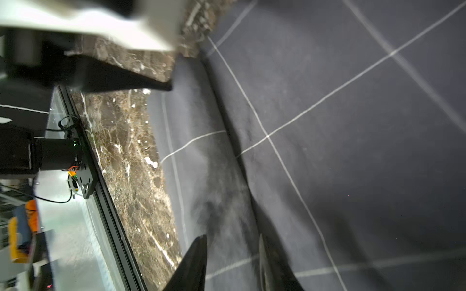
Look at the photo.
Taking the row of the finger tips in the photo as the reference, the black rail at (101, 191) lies above it.
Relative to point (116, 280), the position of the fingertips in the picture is higher.
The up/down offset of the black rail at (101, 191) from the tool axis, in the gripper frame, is 14.2 cm down.
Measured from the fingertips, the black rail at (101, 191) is 37.3 cm away.
